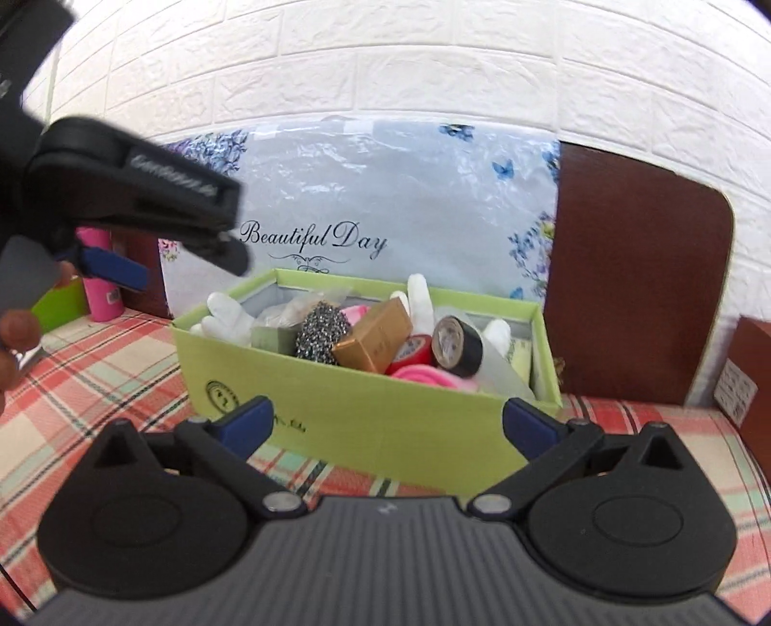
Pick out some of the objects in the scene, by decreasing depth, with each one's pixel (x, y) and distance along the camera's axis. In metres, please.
- dark brown wooden board: [141, 248], 0.440 m
- pink bottle: [104, 299], 0.439 m
- white glove: [420, 307], 0.304 m
- floral plastic sheet: [472, 208], 0.303 m
- clear plastic bag: [292, 313], 0.290 m
- white glove: [498, 332], 0.277 m
- dark brown wooden board: [640, 256], 0.270 m
- red tape roll: [417, 350], 0.251 m
- green cardboard box: [279, 341], 0.241 m
- brown cardboard box: [371, 345], 0.233 m
- white glove: [207, 321], 0.229 m
- black tape roll: [457, 347], 0.228 m
- green cardboard box: [451, 441], 0.197 m

